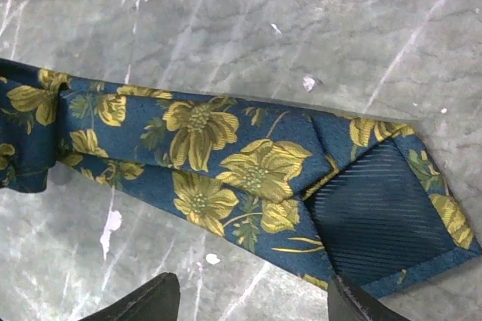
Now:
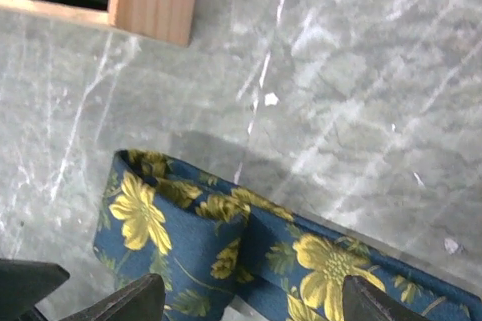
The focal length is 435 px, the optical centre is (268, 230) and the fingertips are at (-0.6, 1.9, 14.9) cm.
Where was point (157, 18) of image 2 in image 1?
out of view
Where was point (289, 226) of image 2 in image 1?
[161, 101]
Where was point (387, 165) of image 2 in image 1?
[249, 24]
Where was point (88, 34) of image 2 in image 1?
out of view
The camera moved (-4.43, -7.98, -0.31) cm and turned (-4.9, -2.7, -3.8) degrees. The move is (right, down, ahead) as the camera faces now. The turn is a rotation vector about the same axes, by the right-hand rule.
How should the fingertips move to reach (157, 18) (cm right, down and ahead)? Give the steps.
Match in image 1: out of view, so can't triangulate
Estimated depth ≈ 23.0 cm
Right of the camera = (x - centre x) * depth / focal length = (157 - 268) * 23.0 / 435 = -5.9 cm
Down from the camera = (y - centre y) * depth / focal length = (18 - 230) * 23.0 / 435 = -11.2 cm
Offset = (right, down, depth) - fingertips = (-5.9, -11.2, 23.0) - (-0.6, 1.9, 14.9) = (-5.3, -13.1, 8.1) cm
Between the fingers? no
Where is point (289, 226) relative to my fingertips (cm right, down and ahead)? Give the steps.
Match in image 1: (161, 101)
Lens distortion: small
Corrected for the turn = (161, 101) rotated by (4.9, 2.7, 3.8) degrees = (190, 55)
Shift in y = 55 - 226 = -171 px
Pixels from centre = 55 - 230 = -175 px
Depth = (focal length * move down - pixels from centre * move ahead) / shift = (435 * (-7.98) - (-175) * (-0.31)) / (-171) = (-3471.3 - 54.25) / (-171) = -3525.55 / (-171) = 20.6 cm
Right of the camera = (x - centre x) * depth / focal length = (289 - 268) * 20.6 / 435 = 1.0 cm
Down from the camera = (y - centre y) * depth / focal length = (226 - 230) * 20.6 / 435 = -0.2 cm
Offset = (right, down, depth) - fingertips = (1.0, -0.2, 20.6) - (-0.6, 1.9, 14.9) = (1.6, -2.1, 5.7) cm
Between the fingers? no
